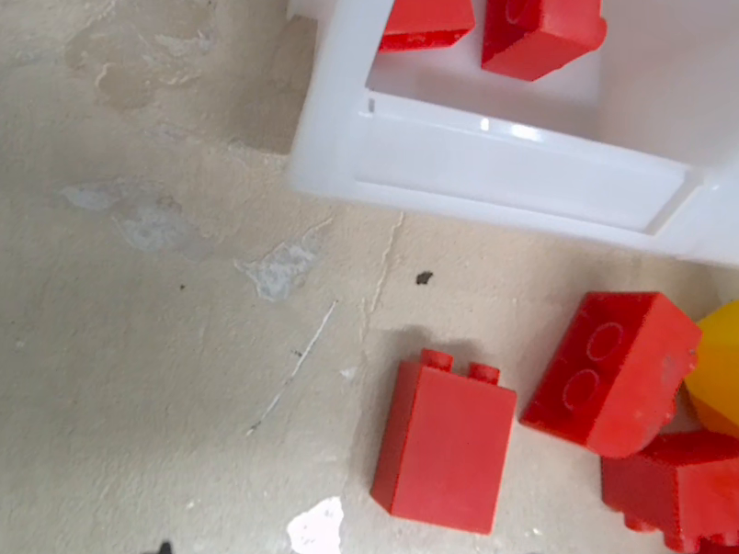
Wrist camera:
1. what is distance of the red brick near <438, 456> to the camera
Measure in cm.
The red brick near <438, 456> sits about 16.9 cm away.
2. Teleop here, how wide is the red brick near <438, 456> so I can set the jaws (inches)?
Best guess: 1.4 in.
